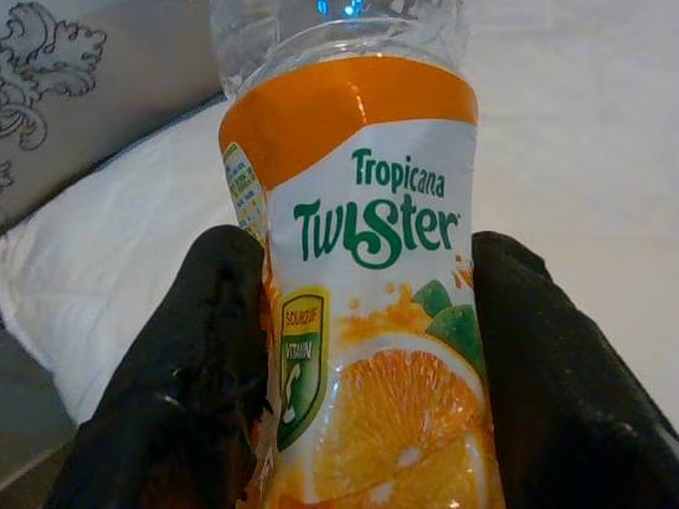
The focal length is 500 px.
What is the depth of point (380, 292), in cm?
7.0
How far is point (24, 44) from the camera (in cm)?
32.0
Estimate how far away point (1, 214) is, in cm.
36.2
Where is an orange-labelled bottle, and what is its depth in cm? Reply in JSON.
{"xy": [374, 286], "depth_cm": 7.0}
